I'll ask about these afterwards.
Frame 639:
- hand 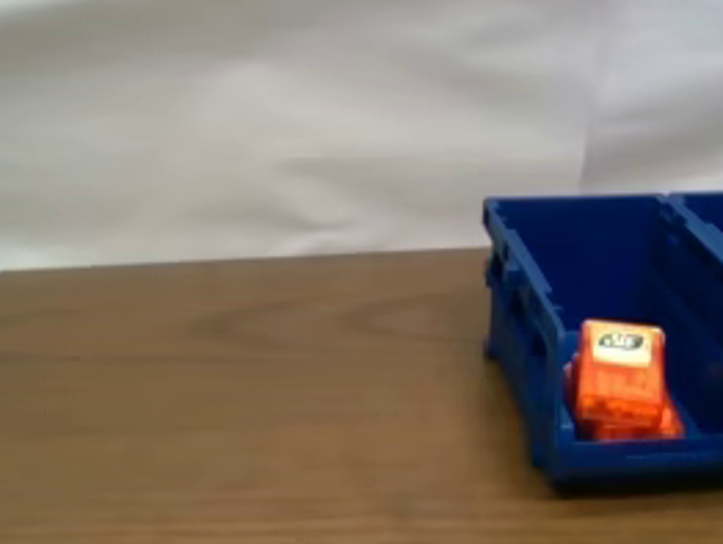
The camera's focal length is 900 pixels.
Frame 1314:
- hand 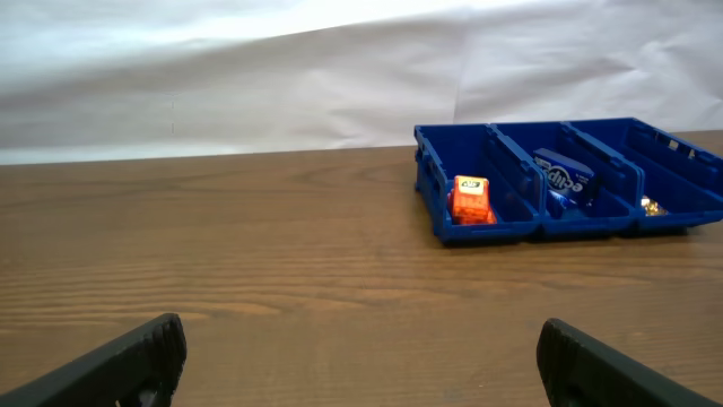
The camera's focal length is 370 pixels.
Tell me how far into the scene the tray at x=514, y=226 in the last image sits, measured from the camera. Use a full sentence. The tray at x=514, y=226 in the last image has a depth from the camera of 367 mm.
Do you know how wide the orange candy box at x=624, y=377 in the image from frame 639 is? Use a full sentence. The orange candy box at x=624, y=377 in the image from frame 639 measures 40 mm across.
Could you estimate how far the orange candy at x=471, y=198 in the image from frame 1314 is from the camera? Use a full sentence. Looking through the camera, the orange candy at x=471, y=198 in the image from frame 1314 is about 388 mm away.
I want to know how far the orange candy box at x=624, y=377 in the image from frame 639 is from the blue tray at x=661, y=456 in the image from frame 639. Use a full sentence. In the real scene, the orange candy box at x=624, y=377 in the image from frame 639 and the blue tray at x=661, y=456 in the image from frame 639 are separated by 39 mm, point to point.
